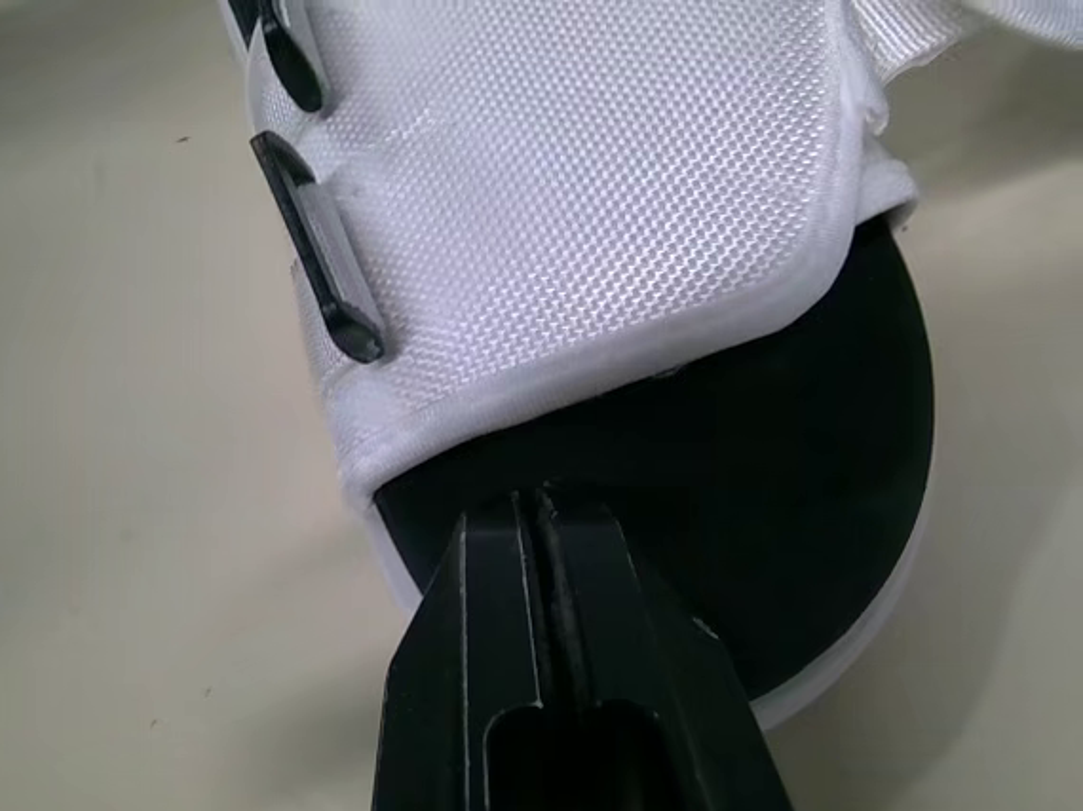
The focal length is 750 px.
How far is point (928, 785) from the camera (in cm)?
9.6
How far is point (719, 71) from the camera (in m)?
0.11
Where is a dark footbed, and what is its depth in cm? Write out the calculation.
Location: (764, 470)
Edges: (640, 383), (796, 670)
Span in the image = √((796 − 640)² + (670 − 383)²) = 327 px
True span ≈ 4.4 cm
Depth = focal length × true span / span in the image = 750 × 4.4 / 327 = 10.1 cm
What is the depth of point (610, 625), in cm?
6.7
